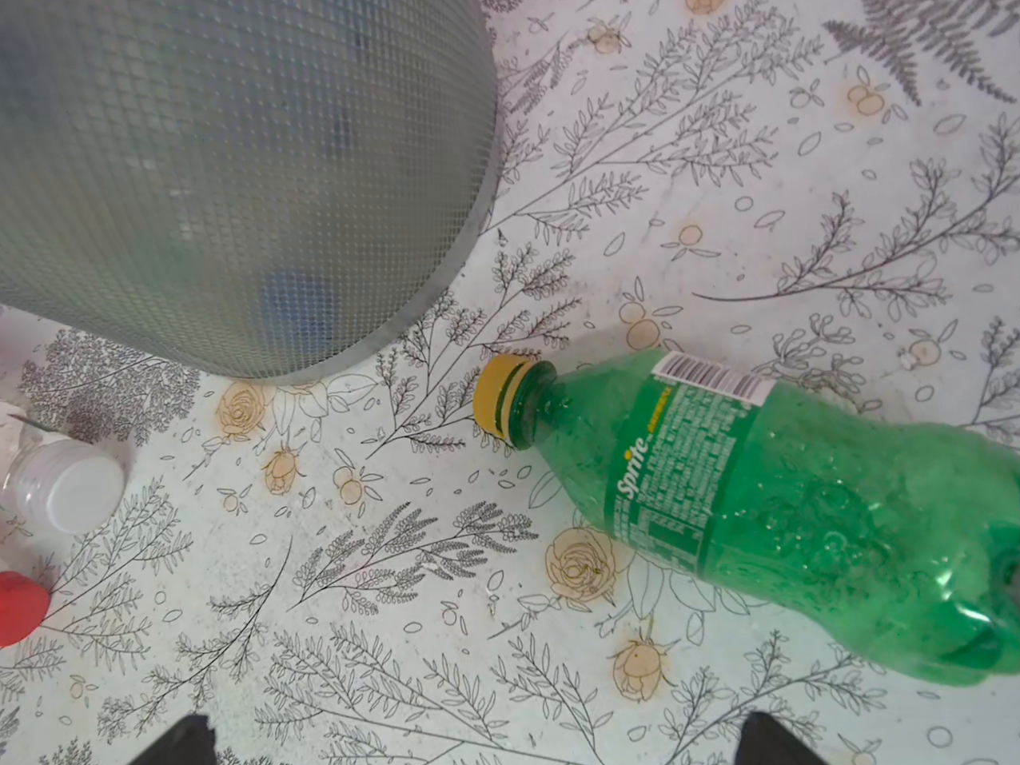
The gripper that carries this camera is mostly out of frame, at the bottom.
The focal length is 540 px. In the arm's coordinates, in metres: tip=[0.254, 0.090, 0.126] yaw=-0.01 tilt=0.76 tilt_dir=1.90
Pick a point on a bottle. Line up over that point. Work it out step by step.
Bottle: at (887, 527)
Where the gripper would land: (563, 657)
Gap right in the picture ≈ 0.088 m
Gap up in the picture ≈ 0.037 m
Picture right, in the arm's axes = (cos(yaw), sin(yaw)) = (cos(-0.01), sin(-0.01)) = (1.000, -0.010)
Picture up, in the arm's axes = (-sin(yaw), cos(yaw)) = (0.010, 1.000)
Move = gap right × picture right + gap up × picture up = 0.088 × (1.000, -0.010) + 0.037 × (0.010, 1.000) = (0.088, 0.036) m
Goal = tip + move = (0.254, 0.090) + (0.088, 0.036) = (0.342, 0.126) m
Length of the move = √(0.088² + 0.036²) = 0.095 m
Lined up before moving (within 0.02 m)? 0.095 ≥ 0.02, so no
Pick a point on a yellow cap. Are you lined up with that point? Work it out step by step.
Yellow cap: at (504, 375)
Where the gripper would land: (563, 657)
Gap right in the picture ≈ -0.013 m
Gap up in the picture ≈ 0.096 m
Picture right, in the arm's axes = (cos(yaw), sin(yaw)) = (cos(-0.01), sin(-0.01)) = (1.000, -0.010)
Picture up, in the arm's axes = (-sin(yaw), cos(yaw)) = (0.010, 1.000)
Move = gap right × picture right + gap up × picture up = -0.013 × (1.000, -0.010) + 0.096 × (0.010, 1.000) = (-0.012, 0.096) m
Goal = tip + move = (0.254, 0.090) + (-0.012, 0.096) = (0.242, 0.186) m
Length of the move = √((-0.012)² + 0.096²) = 0.097 m
Lined up (within 0.02 m)? 0.097 ≥ 0.02, so no
